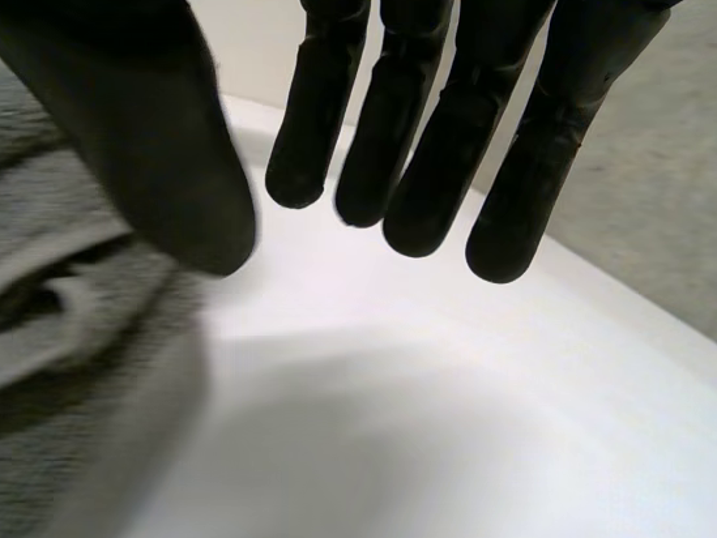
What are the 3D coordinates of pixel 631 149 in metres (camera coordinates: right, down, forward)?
(0.319, -0.140, 0.608)

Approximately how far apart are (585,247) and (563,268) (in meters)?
0.093

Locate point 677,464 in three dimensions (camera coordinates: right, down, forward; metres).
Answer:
(0.200, 0.123, 0.327)

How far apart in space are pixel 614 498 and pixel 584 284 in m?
0.311

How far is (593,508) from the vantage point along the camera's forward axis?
266 mm

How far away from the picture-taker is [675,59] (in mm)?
575

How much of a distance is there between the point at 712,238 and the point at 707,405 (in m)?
0.222

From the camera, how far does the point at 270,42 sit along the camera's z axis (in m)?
0.707

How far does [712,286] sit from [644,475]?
33.9 cm

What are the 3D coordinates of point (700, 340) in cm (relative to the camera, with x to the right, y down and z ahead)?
(34.7, 7.2, 53.0)

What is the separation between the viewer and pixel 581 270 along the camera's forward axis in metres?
0.587

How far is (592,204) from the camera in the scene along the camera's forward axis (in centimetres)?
64.0

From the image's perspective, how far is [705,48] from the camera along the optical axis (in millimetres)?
555

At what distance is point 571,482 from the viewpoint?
278 millimetres

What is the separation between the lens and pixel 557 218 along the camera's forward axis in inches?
26.40

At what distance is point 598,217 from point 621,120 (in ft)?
0.379

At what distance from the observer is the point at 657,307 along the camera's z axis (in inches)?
22.49
